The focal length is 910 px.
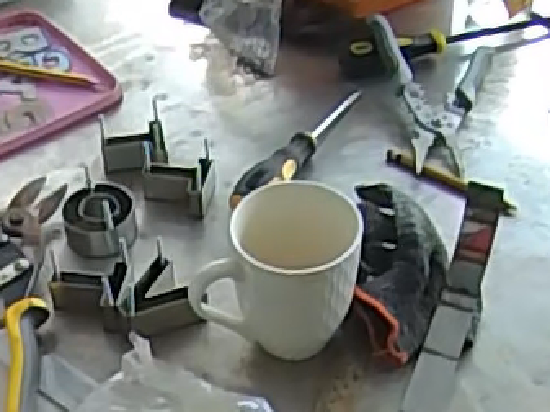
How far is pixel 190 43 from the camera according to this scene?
0.927 metres

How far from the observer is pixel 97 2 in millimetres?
996

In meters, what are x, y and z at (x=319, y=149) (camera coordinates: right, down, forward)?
(0.039, -0.049, 0.794)

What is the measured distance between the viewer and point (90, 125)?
32.04 inches

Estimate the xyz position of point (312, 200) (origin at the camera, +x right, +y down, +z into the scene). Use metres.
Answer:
(0.025, -0.004, 0.592)

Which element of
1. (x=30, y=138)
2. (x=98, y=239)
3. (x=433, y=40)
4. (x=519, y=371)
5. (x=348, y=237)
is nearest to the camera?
(x=348, y=237)

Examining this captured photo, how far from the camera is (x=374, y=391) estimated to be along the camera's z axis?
1.995ft

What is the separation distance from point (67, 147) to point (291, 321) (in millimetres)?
313

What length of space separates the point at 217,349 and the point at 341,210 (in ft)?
0.470

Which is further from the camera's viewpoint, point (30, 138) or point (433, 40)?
point (433, 40)

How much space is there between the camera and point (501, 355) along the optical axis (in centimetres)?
62.9

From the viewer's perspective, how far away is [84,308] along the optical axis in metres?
0.661

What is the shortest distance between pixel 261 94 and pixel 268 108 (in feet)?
0.073

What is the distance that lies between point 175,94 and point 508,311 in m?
0.370

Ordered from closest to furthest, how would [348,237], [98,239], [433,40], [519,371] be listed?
[348,237] → [519,371] → [98,239] → [433,40]

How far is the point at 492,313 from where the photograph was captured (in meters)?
0.653

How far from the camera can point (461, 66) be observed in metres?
0.893

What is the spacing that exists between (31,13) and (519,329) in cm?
59.0

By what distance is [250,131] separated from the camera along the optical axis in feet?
2.684

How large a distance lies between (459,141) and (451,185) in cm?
6.1

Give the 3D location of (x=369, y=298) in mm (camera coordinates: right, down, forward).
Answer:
(64, 63, 616)

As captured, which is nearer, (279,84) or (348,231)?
(348,231)

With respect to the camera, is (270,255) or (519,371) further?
(519,371)
